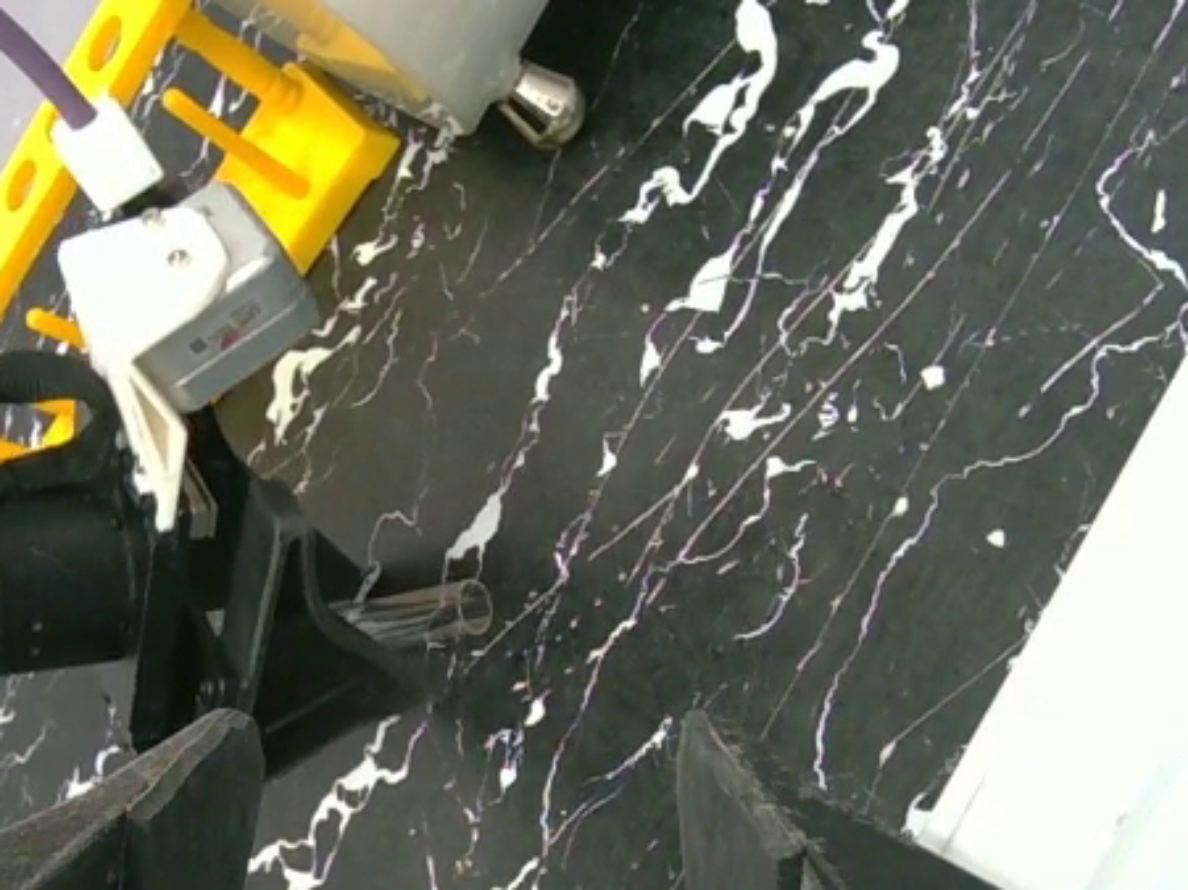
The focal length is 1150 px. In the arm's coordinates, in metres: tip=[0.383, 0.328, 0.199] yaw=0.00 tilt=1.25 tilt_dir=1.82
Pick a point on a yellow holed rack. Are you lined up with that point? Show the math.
Yellow holed rack: at (306, 156)
Spot straight below the gripper: (913, 831)
Offset right in the picture: about -0.203 m
Offset up in the picture: about 0.279 m
Picture right, in the arm's axes = (cos(yaw), sin(yaw)) = (cos(0.00), sin(0.00)) = (1.000, 0.000)
Picture up, in the arm's axes = (-sin(yaw), cos(yaw)) = (0.000, 1.000)
Move = offset right * picture right + offset up * picture up = -0.203 * (1.000, 0.000) + 0.279 * (0.000, 1.000) = (-0.203, 0.279) m
Goal = tip + move = (0.383, 0.328) + (-0.203, 0.279) = (0.180, 0.607) m
Distance to move = sqrt((-0.203)^2 + 0.279^2) = 0.345 m
Lined up (within 0.02 m)? 0.345 >= 0.02, so no
